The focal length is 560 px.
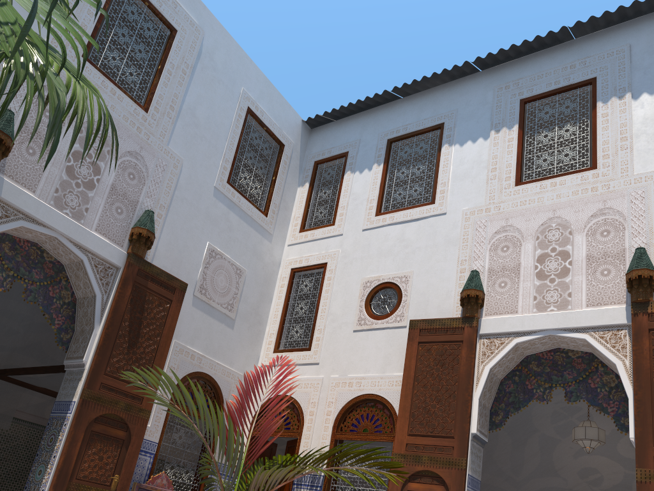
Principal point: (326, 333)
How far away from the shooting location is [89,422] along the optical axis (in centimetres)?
403

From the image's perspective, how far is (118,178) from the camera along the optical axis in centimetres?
447

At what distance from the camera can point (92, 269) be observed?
4.23 meters

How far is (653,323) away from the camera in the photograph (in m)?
3.71

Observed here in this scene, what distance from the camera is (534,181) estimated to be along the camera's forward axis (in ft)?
15.5

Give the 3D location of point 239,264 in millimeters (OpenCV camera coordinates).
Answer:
(-868, -692, 5570)

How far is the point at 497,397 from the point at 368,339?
4.04 ft

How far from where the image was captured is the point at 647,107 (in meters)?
4.43

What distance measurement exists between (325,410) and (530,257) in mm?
2155

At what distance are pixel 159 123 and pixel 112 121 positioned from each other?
1.99 meters

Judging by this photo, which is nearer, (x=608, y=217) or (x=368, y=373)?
(x=608, y=217)

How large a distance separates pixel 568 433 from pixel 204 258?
420 centimetres

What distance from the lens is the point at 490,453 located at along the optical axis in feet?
20.9

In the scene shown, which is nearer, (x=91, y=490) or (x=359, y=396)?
(x=91, y=490)

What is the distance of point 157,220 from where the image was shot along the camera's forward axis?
4.76 metres

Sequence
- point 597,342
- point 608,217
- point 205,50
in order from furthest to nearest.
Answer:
1. point 205,50
2. point 608,217
3. point 597,342

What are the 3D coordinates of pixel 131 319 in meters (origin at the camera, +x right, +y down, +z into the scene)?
(-1.53, -0.11, 4.38)

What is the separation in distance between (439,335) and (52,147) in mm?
3049

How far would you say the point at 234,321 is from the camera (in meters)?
5.46

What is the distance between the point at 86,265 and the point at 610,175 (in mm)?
4082

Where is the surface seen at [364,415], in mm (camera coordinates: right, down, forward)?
(319, 693, 4775)

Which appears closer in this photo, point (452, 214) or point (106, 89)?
point (106, 89)

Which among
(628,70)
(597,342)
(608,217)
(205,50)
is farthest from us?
(205,50)
